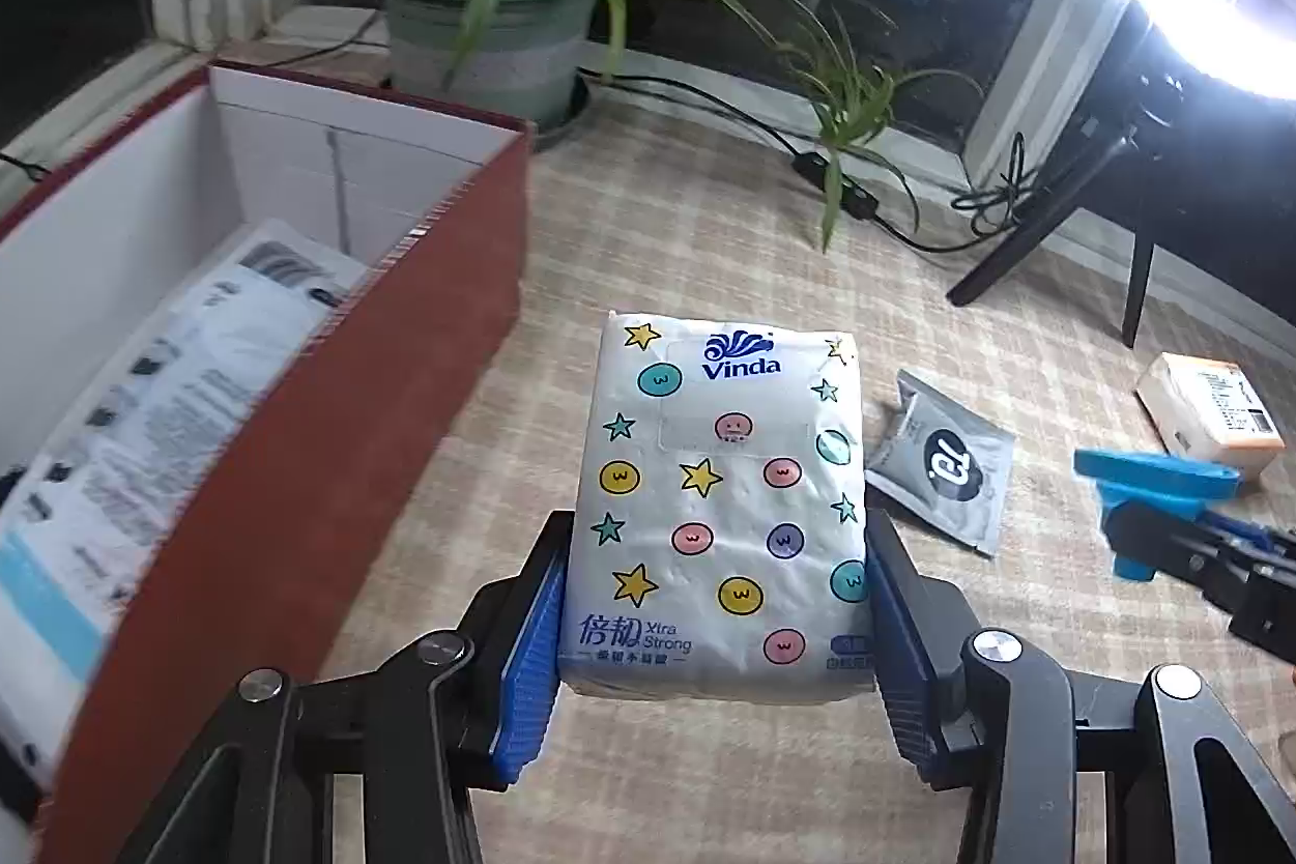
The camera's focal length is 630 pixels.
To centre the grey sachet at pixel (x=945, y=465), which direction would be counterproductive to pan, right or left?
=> left
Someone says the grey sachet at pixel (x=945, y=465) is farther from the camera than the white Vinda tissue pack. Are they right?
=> yes
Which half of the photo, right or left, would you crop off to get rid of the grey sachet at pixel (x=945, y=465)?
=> right
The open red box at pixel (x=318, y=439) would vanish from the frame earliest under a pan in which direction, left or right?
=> right
